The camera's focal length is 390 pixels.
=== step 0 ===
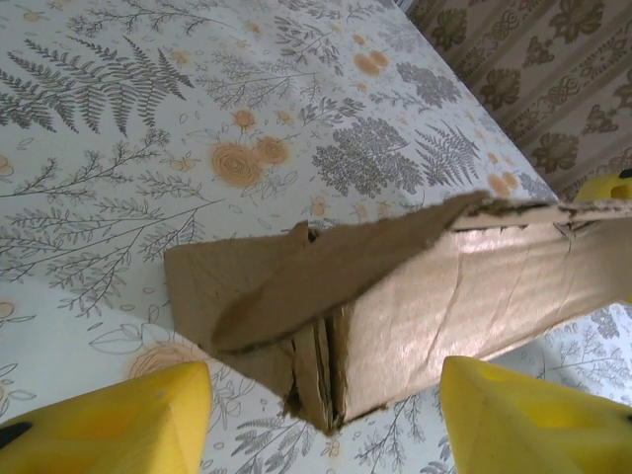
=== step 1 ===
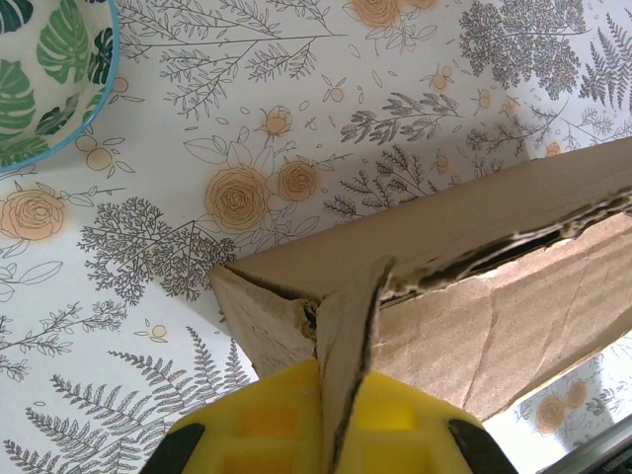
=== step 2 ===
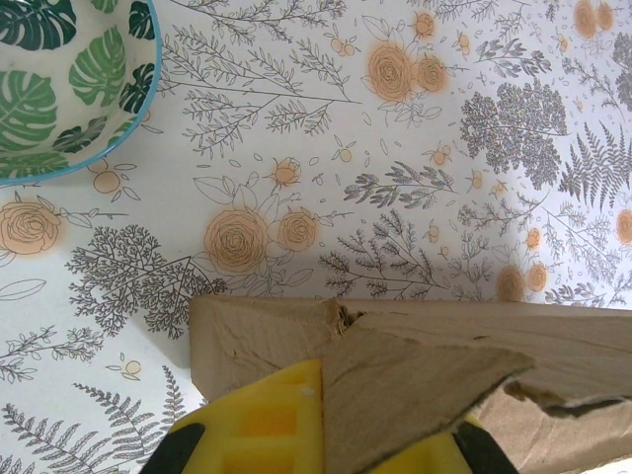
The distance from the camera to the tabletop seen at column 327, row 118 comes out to 266 mm.
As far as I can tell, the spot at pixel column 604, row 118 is 430 mm from the camera.
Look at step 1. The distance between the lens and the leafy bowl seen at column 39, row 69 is 186 mm.
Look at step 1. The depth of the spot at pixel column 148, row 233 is 220 mm.
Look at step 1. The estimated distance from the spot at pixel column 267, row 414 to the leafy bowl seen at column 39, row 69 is 206 mm.
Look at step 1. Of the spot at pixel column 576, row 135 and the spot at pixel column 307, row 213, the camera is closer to the spot at pixel column 307, row 213.
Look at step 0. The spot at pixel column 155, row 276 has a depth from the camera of 240 mm.
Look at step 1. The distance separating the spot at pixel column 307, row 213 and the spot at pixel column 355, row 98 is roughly 88 mm.
